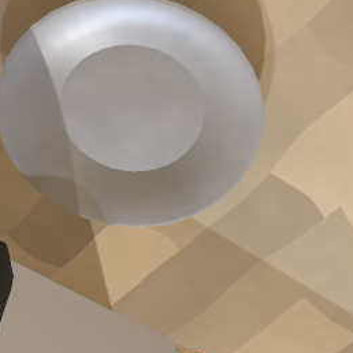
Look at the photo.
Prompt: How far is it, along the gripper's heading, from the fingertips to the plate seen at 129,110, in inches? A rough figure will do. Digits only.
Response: 9

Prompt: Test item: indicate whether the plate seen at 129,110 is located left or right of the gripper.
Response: left

